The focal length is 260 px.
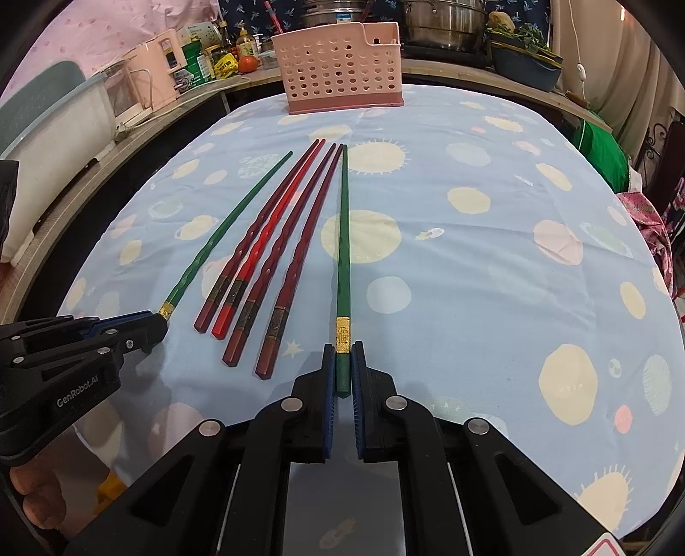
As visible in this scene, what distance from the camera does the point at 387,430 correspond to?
65 millimetres

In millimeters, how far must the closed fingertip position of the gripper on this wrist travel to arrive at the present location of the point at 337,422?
32

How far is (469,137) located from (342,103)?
205 millimetres

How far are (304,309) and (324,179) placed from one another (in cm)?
12.6

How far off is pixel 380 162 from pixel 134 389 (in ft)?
0.898

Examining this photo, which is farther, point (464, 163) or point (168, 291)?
point (464, 163)

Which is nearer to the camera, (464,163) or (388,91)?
(464,163)

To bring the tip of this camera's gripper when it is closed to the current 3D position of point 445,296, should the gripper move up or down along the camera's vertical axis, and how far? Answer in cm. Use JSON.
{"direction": "up", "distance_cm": 3.1}

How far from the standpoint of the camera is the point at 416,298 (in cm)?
14.3

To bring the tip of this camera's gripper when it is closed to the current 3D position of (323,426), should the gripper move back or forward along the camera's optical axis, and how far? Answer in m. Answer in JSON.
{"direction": "back", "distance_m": 0.063}

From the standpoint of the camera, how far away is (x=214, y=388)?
12.5 centimetres

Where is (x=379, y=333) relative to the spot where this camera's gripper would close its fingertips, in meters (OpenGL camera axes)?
(0.017, 0.013, -0.005)

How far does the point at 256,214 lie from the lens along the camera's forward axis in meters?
0.206

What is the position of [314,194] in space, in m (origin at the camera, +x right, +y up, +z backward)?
(-0.025, 0.076, -0.209)

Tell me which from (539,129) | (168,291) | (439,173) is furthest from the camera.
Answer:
(539,129)

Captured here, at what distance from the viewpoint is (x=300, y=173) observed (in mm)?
229

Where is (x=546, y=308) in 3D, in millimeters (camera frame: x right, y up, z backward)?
(122, -13, -125)

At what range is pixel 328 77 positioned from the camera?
30.3cm

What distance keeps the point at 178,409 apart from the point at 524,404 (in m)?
0.186

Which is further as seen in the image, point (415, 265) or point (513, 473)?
point (415, 265)

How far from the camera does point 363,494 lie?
3.53 inches

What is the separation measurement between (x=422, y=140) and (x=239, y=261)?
0.225 metres

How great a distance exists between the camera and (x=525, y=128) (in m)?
0.277

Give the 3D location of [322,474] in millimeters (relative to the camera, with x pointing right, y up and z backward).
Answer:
(-10, -84, -97)

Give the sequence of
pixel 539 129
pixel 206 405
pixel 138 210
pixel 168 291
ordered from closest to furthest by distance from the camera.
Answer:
pixel 206 405 < pixel 168 291 < pixel 138 210 < pixel 539 129

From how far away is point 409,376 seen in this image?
120 millimetres

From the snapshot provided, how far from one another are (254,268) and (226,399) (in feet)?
0.284
